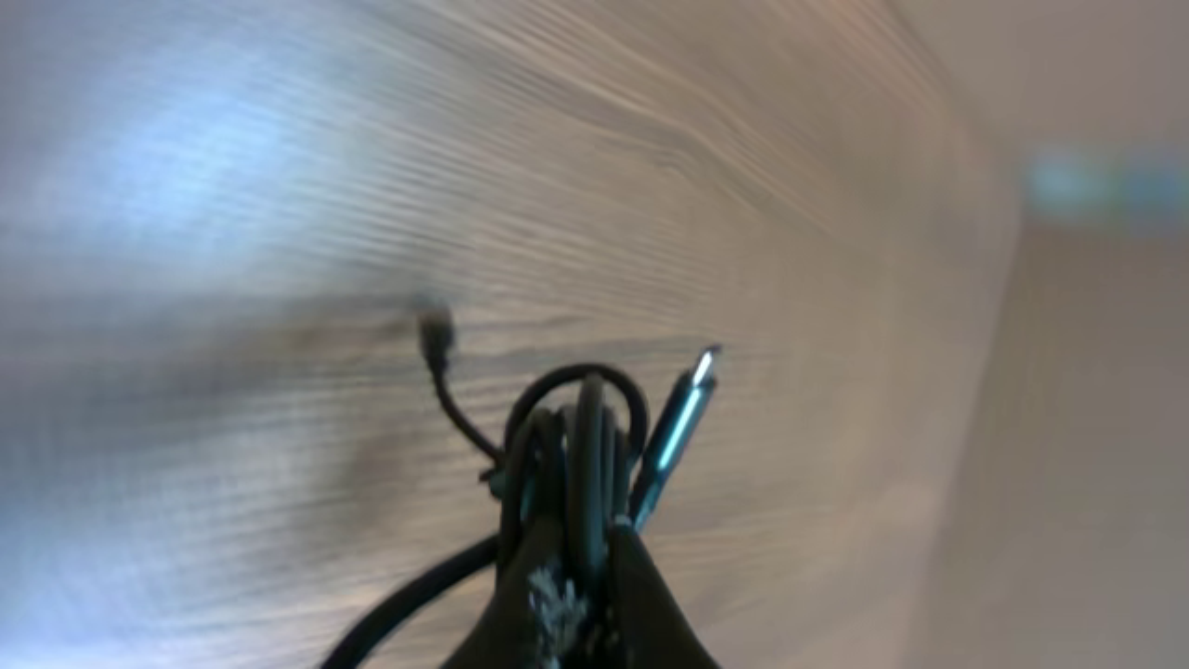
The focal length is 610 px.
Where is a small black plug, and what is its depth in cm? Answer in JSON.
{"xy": [435, 322], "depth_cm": 23.2}
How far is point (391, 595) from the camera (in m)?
0.232
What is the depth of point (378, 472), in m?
0.227
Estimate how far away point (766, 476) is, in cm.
42.0
